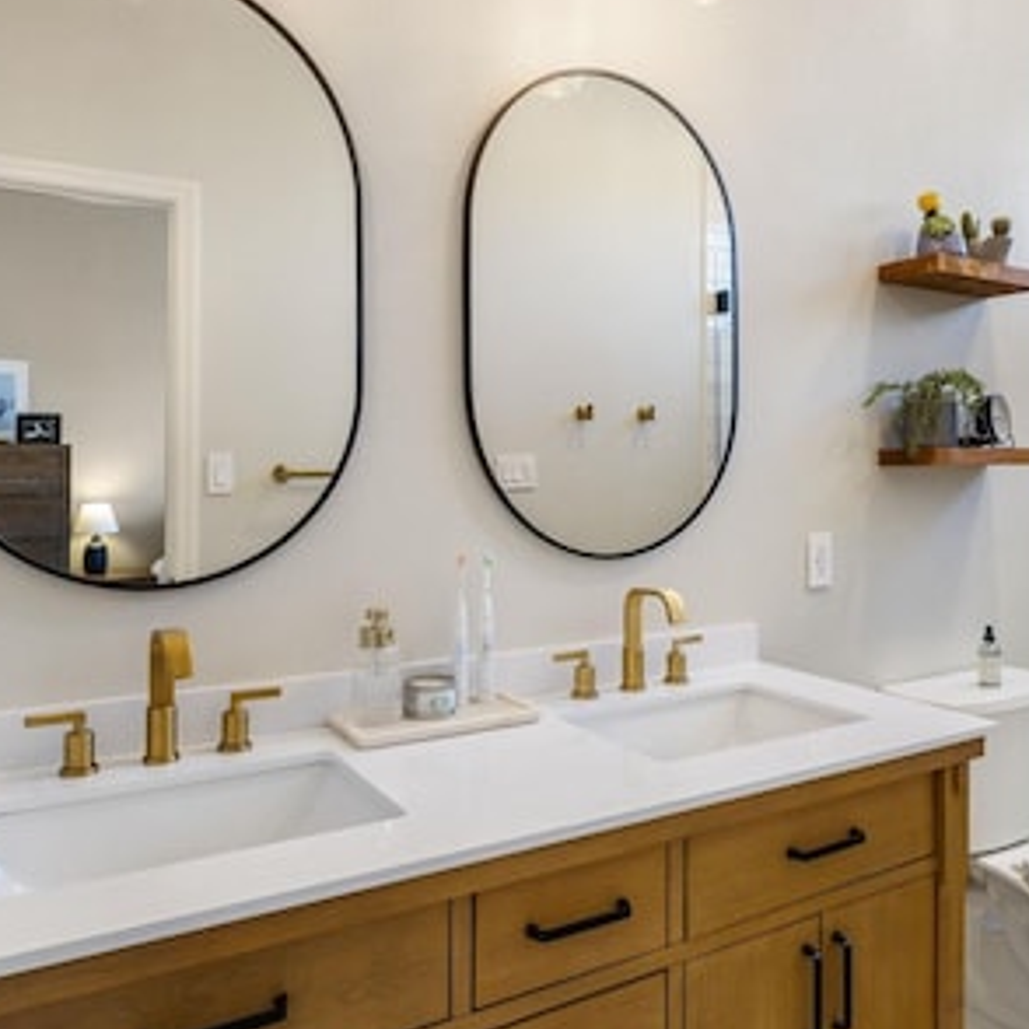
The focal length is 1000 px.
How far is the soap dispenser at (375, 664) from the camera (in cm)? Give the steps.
Edge pixels: (375, 606), (375, 723)
Actual size: about 18.9 cm
Size in pixels = 723 - 606 = 117 px
Distance = focal length * actual size / size in pixels = 1000 * 18.9 / 117 = 161.5 cm
